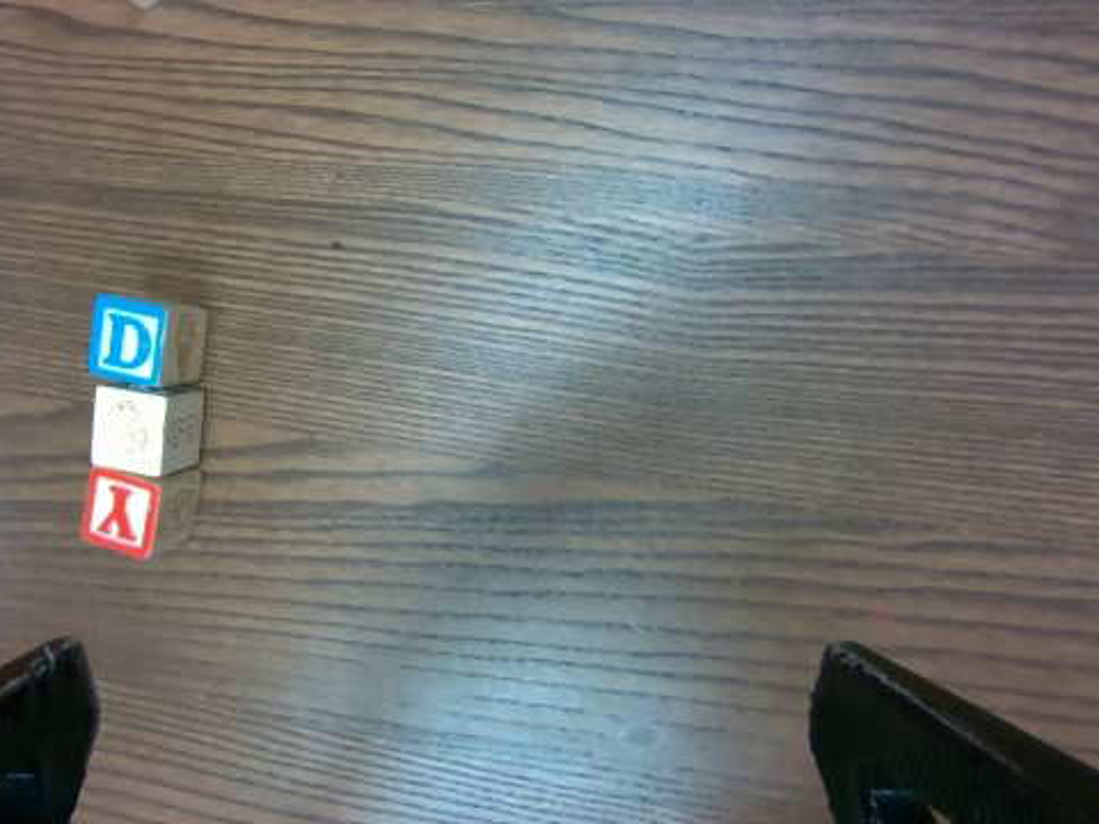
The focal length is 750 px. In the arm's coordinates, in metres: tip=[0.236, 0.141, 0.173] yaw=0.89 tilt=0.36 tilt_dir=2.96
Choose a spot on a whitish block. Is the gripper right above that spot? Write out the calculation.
Whitish block: pixel (147, 422)
Where the gripper would land: (538, 448)
Gap right in the picture: about -0.141 m
Gap up in the picture: about 0.008 m
Picture right, in the arm's axes = (cos(yaw), sin(yaw)) = (cos(0.89), sin(0.89)) = (0.629, 0.777)
Picture up, in the arm's axes = (-sin(yaw), cos(yaw)) = (-0.777, 0.629)
Move = gap right * picture right + gap up * picture up = -0.141 * (0.629, 0.777) + 0.008 * (-0.777, 0.629) = (-0.095, -0.105) m
Target = tip + move = (0.236, 0.141) + (-0.095, -0.105) = (0.141, 0.036) m
Distance to move = sqrt((-0.095)^2 + (-0.105)^2) = 0.142 m
Lined up (within 0.02 m)? 0.142 >= 0.02, so no
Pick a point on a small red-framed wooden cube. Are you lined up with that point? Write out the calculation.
Small red-framed wooden cube: pixel (138, 523)
Where the gripper would land: (538, 448)
Gap right in the picture: about -0.146 m
Gap up in the picture: about -0.029 m
Picture right, in the arm's axes = (cos(yaw), sin(yaw)) = (cos(0.89), sin(0.89)) = (0.629, 0.777)
Picture up, in the arm's axes = (-sin(yaw), cos(yaw)) = (-0.777, 0.629)
Move = gap right * picture right + gap up * picture up = -0.146 * (0.629, 0.777) + (-0.029) * (-0.777, 0.629) = (-0.069, -0.132) m
Target = tip + move = (0.236, 0.141) + (-0.069, -0.132) = (0.167, 0.009) m
Distance to move = sqrt((-0.069)^2 + (-0.132)^2) = 0.149 m
Lined up (within 0.02 m)? 0.149 >= 0.02, so no
